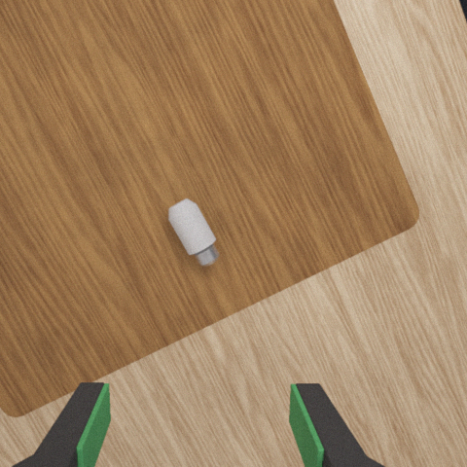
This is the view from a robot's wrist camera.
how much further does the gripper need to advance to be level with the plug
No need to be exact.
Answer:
147 millimeters
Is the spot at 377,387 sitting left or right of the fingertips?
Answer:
Right
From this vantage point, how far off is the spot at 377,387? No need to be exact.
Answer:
324 millimeters
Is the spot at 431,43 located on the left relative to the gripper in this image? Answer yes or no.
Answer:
No
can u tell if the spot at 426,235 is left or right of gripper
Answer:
Right
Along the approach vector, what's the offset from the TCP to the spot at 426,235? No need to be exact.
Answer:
176 millimeters
